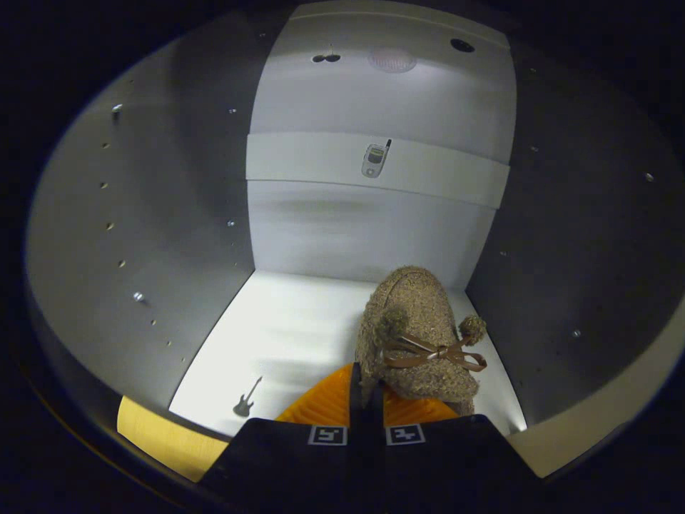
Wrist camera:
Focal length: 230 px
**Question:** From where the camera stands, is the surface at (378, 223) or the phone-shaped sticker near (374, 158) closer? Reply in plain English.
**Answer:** The phone-shaped sticker near (374, 158) is closer.

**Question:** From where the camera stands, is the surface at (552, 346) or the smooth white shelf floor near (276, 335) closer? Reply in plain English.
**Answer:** The surface at (552, 346) is closer.

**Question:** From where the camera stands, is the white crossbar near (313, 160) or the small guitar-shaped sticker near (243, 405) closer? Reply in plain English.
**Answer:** The small guitar-shaped sticker is closer.

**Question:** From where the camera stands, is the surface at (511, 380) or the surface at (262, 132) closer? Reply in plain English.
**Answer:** The surface at (511, 380) is closer.

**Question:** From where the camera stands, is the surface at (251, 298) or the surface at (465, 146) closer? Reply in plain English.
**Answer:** The surface at (465, 146) is closer.

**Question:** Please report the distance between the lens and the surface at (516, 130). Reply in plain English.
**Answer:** I'd say 7.8 inches.

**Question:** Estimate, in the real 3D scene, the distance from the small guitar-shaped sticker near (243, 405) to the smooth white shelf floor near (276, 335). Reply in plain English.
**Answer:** Approximately 4.0 inches.

